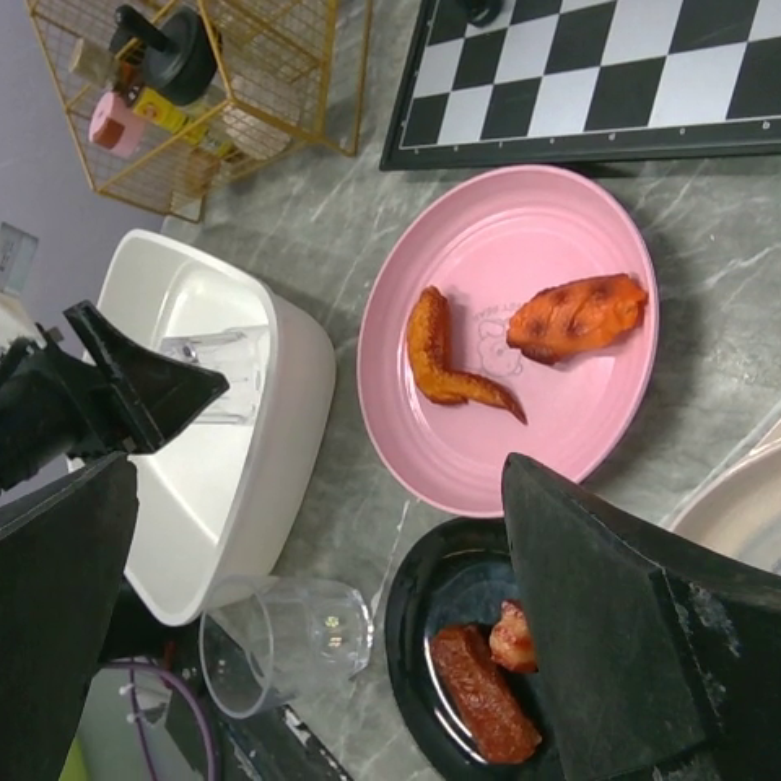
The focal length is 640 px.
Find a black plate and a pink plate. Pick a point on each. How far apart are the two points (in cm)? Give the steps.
Black plate: at (453, 578), depth ≈ 37.2 cm
Pink plate: at (518, 231), depth ≈ 37.7 cm
Offset in the image plane ≈ 20.7 cm
Depth offset = 37.7 - 37.2 = 0.5 cm
Distance = sqrt(offset in the image plane^2 + depth offset^2) = sqrt(20.7^2 + 0.5^2) = 20.7 cm
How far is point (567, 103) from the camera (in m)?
0.348
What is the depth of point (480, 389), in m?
0.372
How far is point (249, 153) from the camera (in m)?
0.519
